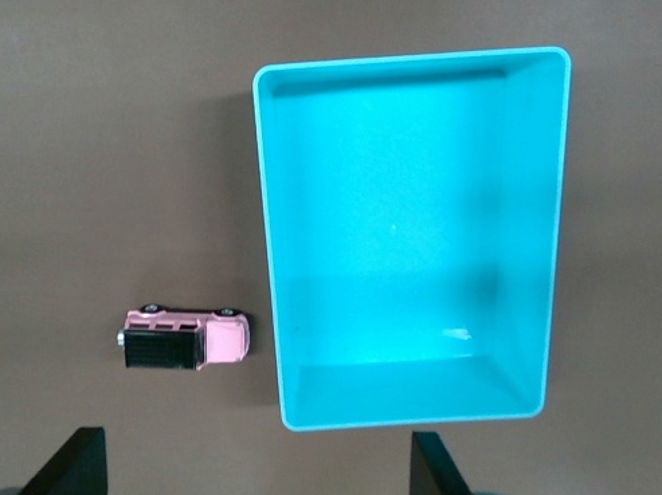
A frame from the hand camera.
| the turquoise bin at x=411, y=168 lateral side relative to the gripper | right |
| jaw tip to the pink jeep toy at x=161, y=337 distance (centimeters) | 33 |
| approach-axis distance from the jaw tips to the turquoise bin at x=411, y=168 (centimeters) | 34 |
| wrist cam up-down from the gripper's centerline to the turquoise bin at x=411, y=168 (centimeters) | 10 up |
